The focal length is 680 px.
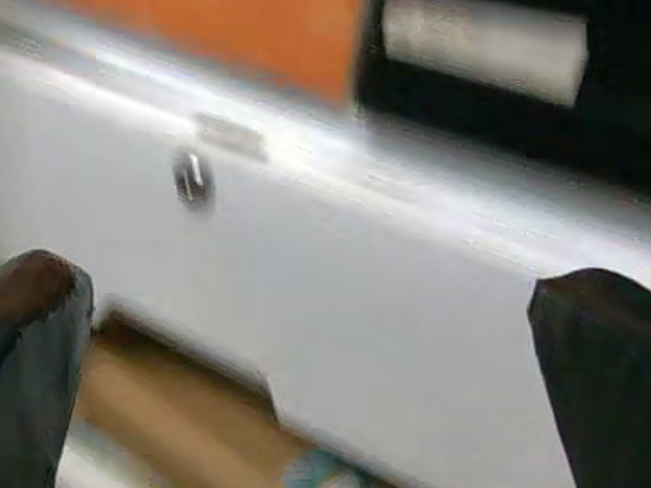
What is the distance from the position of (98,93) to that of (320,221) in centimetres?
12.3

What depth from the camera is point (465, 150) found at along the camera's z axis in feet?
0.848

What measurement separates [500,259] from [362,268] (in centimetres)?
5.5

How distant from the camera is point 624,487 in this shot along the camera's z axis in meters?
0.081

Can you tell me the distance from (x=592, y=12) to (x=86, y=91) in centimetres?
21.2

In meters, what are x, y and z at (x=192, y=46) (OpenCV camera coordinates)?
(-0.058, -0.085, 0.295)

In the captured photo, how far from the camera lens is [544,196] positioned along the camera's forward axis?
25.4cm

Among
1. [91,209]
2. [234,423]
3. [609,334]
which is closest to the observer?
[609,334]

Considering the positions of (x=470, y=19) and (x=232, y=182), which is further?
(x=232, y=182)

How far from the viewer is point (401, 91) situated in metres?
0.259

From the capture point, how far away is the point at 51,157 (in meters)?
0.325

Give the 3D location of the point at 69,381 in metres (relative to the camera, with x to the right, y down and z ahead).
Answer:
(-0.034, 0.018, 0.087)

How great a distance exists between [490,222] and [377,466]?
0.141 metres

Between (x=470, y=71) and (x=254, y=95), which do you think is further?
(x=254, y=95)

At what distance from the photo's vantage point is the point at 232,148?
11.27 inches

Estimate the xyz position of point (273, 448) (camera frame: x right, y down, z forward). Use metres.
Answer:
(-0.033, 0.126, 0.418)

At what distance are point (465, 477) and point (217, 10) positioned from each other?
8.97 inches

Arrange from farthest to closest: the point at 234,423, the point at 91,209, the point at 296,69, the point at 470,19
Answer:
the point at 234,423 > the point at 91,209 > the point at 296,69 > the point at 470,19

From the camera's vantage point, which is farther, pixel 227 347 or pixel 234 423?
pixel 234 423

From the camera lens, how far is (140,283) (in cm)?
34.0

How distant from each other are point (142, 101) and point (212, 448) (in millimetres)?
225

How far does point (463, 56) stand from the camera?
24.0 centimetres

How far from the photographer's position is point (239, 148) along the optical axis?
28.6 cm
